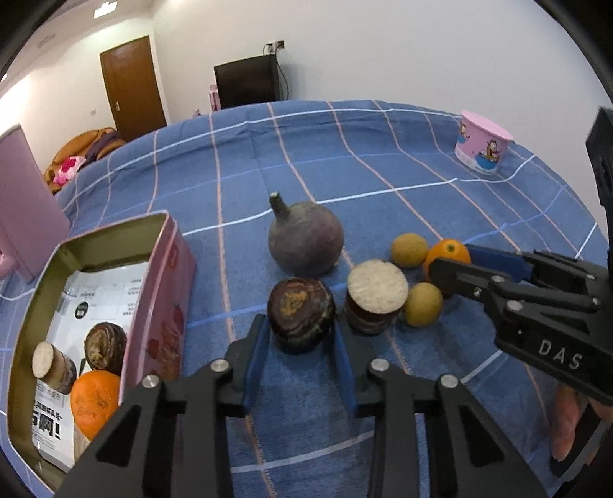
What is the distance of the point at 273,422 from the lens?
96mm

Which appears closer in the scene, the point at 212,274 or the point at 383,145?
the point at 212,274

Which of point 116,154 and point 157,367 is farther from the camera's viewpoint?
point 116,154

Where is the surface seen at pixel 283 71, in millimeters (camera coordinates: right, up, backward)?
(-113, 1291, -1201)

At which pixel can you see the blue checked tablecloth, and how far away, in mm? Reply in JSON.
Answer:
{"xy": [345, 172], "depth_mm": 252}

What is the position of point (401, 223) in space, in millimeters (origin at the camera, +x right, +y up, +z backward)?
(90, 34, -191)

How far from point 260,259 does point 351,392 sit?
119 mm

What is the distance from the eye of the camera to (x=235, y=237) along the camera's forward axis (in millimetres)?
186

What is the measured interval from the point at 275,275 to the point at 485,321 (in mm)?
155

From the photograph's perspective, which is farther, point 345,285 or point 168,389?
point 345,285

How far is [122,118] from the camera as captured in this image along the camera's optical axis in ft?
7.947

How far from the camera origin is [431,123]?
0.312 metres

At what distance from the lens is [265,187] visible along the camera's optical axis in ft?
0.770

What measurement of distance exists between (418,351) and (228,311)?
0.386 feet

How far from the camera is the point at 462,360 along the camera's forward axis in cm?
10.9

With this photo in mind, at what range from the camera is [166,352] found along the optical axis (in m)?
0.103

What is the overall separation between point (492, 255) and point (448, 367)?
7.9 cm

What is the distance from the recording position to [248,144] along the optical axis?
277mm
